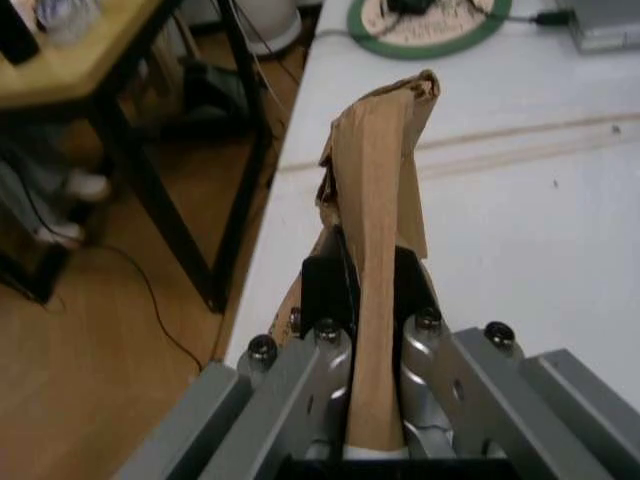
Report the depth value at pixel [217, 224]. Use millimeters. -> 1437 millimeters.
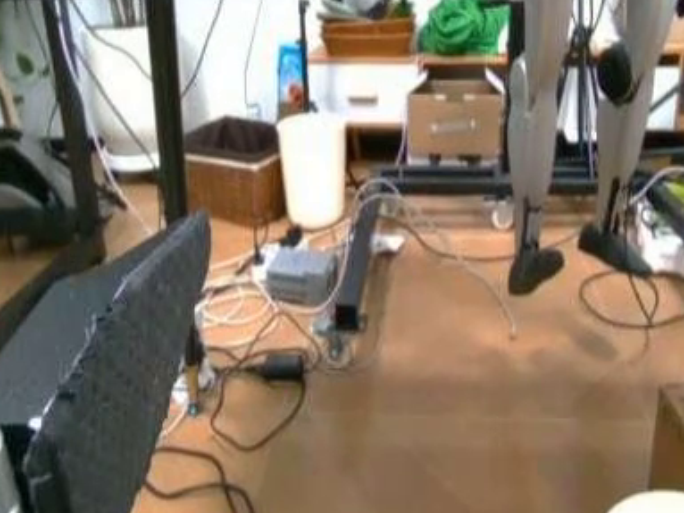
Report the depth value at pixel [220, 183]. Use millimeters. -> 2118 millimeters.
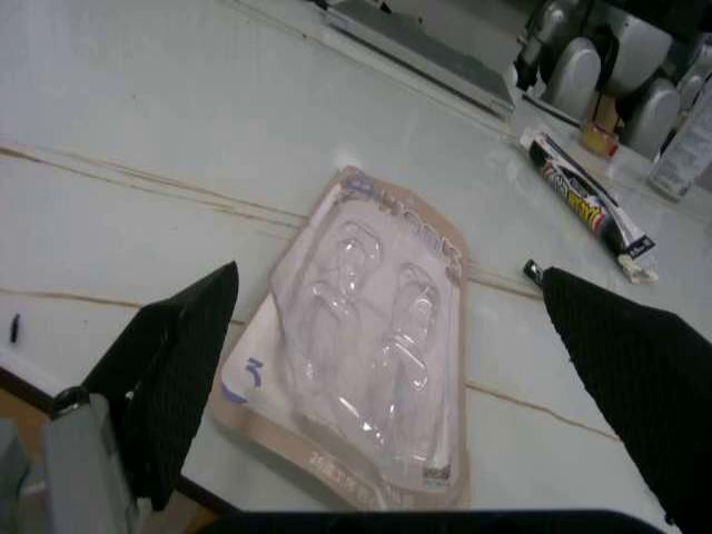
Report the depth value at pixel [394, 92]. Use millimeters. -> 453 millimeters.
